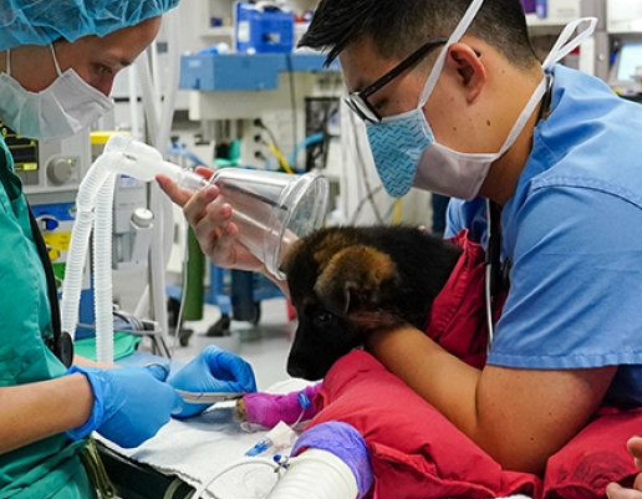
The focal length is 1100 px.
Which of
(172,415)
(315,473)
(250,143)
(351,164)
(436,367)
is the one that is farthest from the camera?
(351,164)

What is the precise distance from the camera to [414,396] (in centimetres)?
137

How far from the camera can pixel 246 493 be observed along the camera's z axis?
1356 millimetres

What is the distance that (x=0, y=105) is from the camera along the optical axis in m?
1.43

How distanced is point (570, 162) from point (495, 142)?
6.1 inches

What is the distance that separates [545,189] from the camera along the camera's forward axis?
1.33 m

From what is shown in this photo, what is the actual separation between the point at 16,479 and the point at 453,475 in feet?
1.80

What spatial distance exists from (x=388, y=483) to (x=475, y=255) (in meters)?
0.41

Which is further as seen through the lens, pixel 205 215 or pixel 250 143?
pixel 250 143

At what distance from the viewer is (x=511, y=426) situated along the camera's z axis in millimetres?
1320

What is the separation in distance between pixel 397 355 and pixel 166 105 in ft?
3.58

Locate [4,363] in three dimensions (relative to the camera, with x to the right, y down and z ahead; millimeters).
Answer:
(-388, 140, 1383)

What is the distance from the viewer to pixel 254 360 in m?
5.71

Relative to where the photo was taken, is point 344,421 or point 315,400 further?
point 315,400

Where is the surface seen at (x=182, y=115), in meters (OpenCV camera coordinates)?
(-0.89, -0.87, 7.16)

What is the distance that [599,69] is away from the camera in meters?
6.05

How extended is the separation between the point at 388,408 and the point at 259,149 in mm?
4929

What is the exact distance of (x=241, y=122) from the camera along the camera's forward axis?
6.05 meters

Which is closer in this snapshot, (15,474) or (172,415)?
(15,474)

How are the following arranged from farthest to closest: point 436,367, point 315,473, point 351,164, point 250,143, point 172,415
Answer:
point 351,164 → point 250,143 → point 172,415 → point 436,367 → point 315,473

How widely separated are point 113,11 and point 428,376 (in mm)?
617

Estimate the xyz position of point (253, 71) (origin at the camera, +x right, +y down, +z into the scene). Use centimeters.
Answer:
(-34, -90, 558)

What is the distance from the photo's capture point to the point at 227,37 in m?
10.2
